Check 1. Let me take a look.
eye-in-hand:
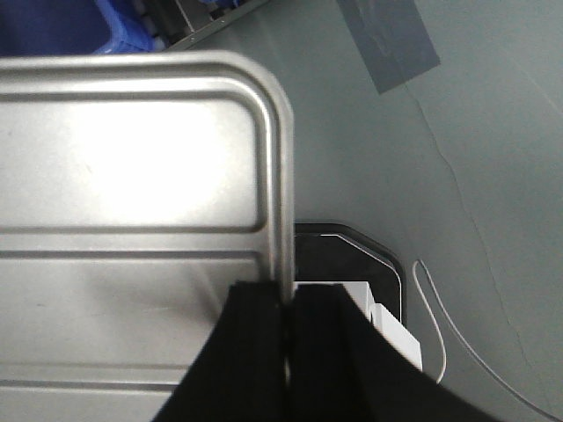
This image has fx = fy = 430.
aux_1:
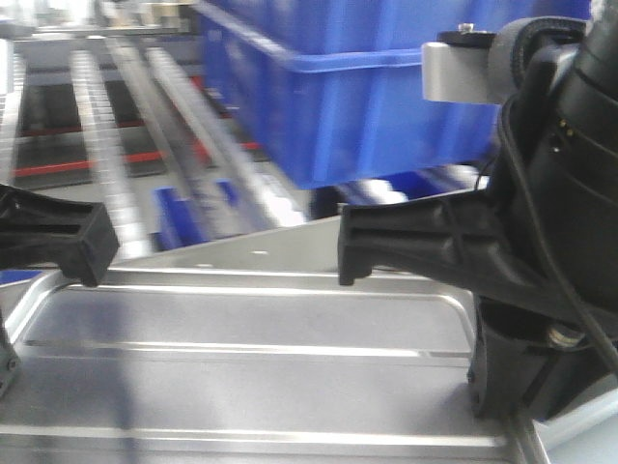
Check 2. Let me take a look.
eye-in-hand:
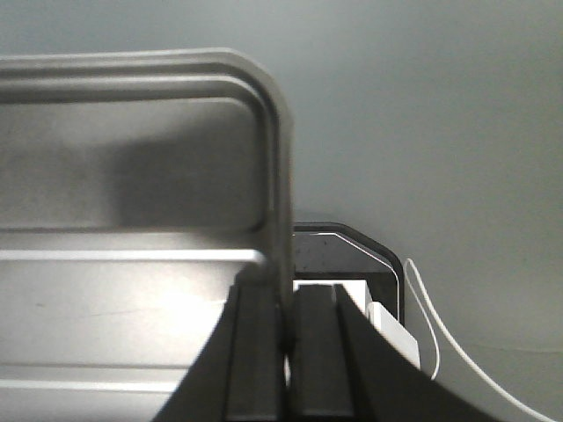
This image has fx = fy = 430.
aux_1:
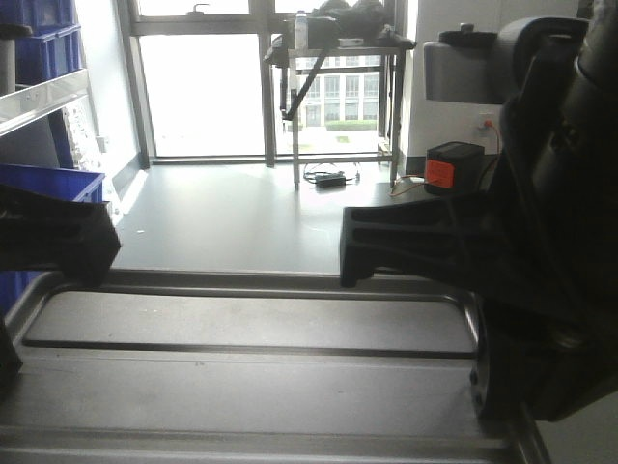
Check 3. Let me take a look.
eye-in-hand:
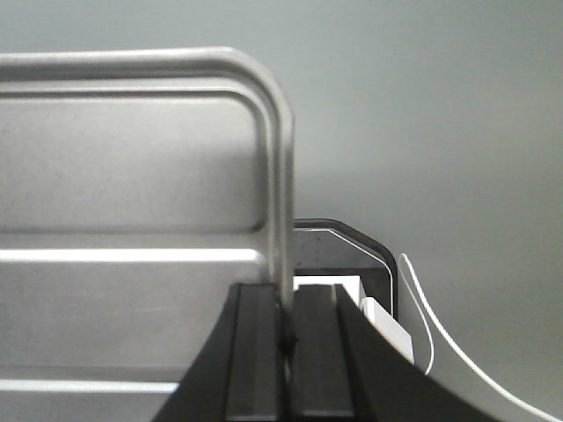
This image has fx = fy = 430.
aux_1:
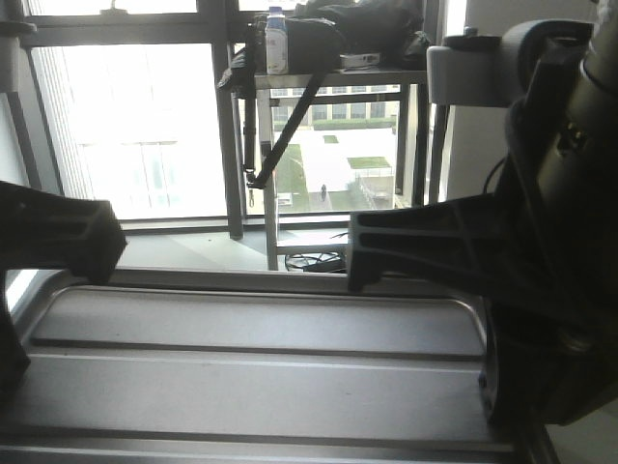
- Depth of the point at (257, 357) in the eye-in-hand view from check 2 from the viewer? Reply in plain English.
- 7.4 centimeters.
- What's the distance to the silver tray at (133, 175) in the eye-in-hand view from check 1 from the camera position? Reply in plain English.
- It's about 11.8 centimeters away.
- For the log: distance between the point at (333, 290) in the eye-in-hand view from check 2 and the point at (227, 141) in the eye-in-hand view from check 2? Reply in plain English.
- Straight line: 5.2 centimeters.
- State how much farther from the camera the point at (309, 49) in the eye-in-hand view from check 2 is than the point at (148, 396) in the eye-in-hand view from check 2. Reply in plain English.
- It's 72.9 centimeters deeper.
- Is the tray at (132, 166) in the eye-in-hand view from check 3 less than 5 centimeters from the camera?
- No.
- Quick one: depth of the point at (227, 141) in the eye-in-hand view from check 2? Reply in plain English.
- I'd estimate 12.4 centimeters.
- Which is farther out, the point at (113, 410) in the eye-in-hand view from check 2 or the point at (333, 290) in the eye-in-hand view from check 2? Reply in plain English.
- The point at (113, 410) in the eye-in-hand view from check 2, by depth.
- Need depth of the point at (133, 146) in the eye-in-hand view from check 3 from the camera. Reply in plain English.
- The point at (133, 146) in the eye-in-hand view from check 3 sits about 12.5 centimeters away.
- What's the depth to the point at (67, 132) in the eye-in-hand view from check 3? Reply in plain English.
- Roughly 12.6 centimeters.
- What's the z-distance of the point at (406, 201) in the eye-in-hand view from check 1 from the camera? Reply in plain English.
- Depth: 94.7 centimeters.
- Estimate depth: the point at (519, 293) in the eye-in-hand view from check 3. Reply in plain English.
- About 97.5 centimeters from the camera.
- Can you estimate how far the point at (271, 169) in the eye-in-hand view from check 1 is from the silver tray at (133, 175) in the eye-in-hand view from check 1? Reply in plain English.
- About 3.8 centimeters.
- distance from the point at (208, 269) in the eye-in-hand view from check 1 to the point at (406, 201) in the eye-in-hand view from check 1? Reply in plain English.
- I'd say 87.2 centimeters.
